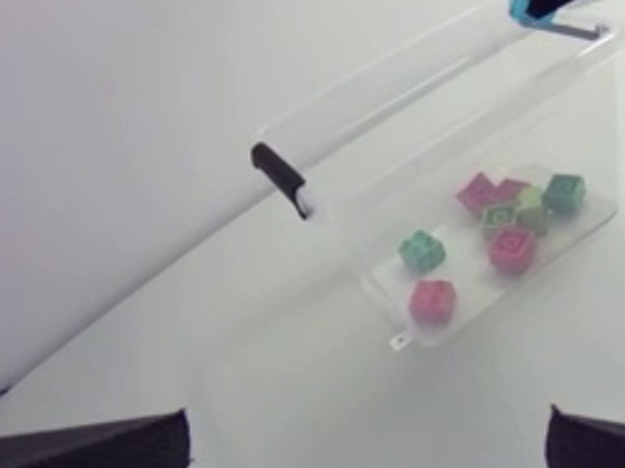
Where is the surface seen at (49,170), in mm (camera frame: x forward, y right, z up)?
(671, -334, 84)

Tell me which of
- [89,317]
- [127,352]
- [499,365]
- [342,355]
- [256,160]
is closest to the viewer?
[499,365]

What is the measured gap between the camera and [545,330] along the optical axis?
416 millimetres

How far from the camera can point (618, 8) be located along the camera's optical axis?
2.647ft

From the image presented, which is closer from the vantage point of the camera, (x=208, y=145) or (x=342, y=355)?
(x=342, y=355)

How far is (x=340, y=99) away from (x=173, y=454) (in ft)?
1.44

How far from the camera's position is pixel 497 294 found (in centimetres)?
45.7

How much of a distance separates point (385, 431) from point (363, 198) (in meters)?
0.19

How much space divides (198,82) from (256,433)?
1.471 feet

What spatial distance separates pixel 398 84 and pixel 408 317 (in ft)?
0.72

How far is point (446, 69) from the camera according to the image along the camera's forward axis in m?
0.52

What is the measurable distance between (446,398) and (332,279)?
208 millimetres

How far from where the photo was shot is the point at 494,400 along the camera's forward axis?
0.39 m

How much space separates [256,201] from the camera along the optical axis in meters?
0.81

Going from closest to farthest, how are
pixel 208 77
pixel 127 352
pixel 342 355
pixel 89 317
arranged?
pixel 342 355
pixel 127 352
pixel 208 77
pixel 89 317

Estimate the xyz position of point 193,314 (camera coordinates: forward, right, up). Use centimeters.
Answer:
(65.3, -13.9, -9.2)

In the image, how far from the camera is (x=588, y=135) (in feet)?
1.35

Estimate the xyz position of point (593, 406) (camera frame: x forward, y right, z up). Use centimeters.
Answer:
(34.5, 19.1, -11.6)

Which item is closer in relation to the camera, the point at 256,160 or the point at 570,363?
the point at 570,363

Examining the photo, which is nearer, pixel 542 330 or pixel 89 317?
pixel 542 330

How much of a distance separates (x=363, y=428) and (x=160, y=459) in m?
0.36

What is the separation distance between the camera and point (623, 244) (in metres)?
0.44

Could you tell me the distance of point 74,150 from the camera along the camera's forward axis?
677 mm
